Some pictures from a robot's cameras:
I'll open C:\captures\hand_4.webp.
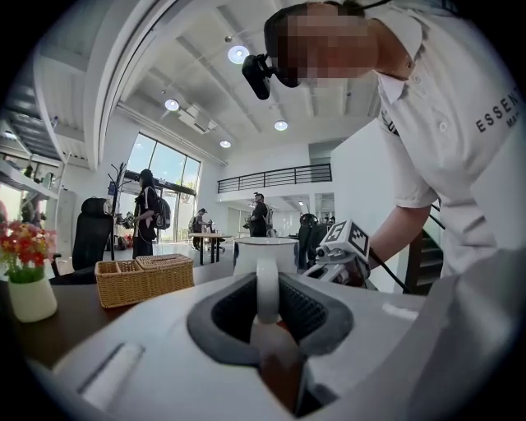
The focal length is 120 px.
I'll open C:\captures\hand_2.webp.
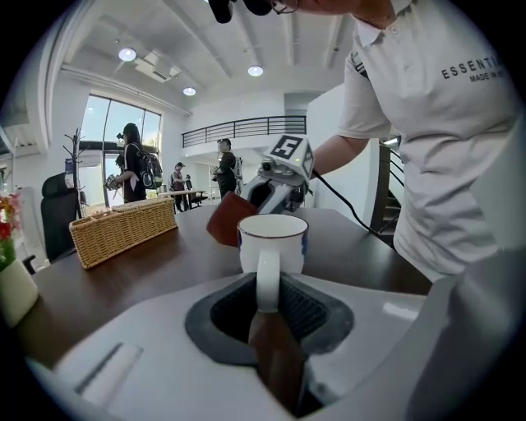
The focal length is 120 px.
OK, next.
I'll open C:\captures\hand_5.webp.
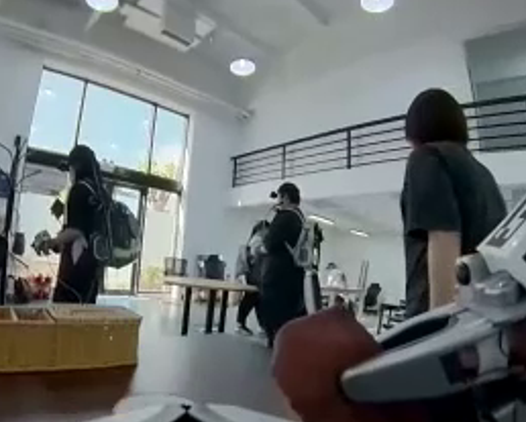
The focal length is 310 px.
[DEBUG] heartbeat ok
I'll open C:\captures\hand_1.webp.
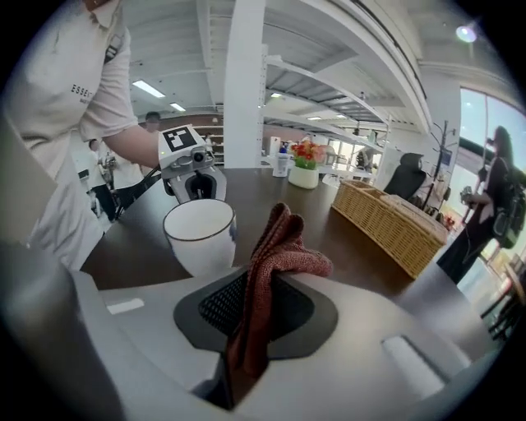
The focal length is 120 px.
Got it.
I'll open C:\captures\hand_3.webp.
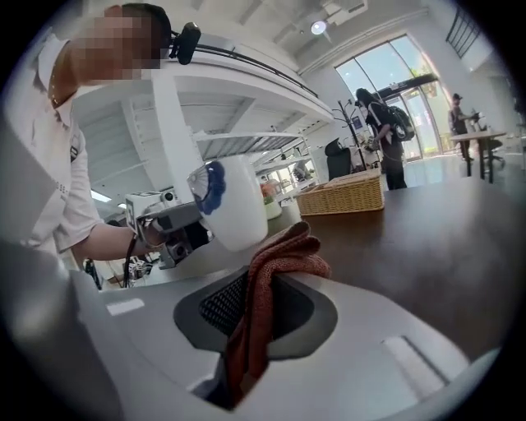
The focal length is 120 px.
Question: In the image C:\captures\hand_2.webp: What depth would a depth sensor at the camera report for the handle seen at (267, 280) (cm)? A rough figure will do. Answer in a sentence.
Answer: The estimated depth of the handle seen at (267, 280) from the camera is 9 centimetres.

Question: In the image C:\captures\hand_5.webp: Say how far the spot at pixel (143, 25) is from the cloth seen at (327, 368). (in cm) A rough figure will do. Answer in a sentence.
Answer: Taking depth into account, the spot at pixel (143, 25) and the cloth seen at (327, 368) are 611 centimetres apart.

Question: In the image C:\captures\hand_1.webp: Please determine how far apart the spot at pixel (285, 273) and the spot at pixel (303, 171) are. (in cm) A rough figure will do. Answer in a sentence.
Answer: A string stretched from the spot at pixel (285, 273) to the spot at pixel (303, 171) would measure 48 centimetres.

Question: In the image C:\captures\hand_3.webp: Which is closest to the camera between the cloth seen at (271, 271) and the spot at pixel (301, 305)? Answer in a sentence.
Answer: Of the cloth seen at (271, 271) and the spot at pixel (301, 305), the shallower in depth is the spot at pixel (301, 305).

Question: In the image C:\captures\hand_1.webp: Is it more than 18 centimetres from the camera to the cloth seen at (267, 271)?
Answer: No

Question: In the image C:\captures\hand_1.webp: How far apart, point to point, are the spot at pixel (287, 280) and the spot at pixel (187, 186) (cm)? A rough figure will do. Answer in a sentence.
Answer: Going straight from the spot at pixel (287, 280) to the spot at pixel (187, 186) covers 20 centimetres.

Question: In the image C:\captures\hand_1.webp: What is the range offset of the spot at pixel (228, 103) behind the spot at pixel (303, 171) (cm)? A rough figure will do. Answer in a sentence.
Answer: The additional distance from the camera to the spot at pixel (228, 103), beyond the spot at pixel (303, 171), is 21 centimetres.

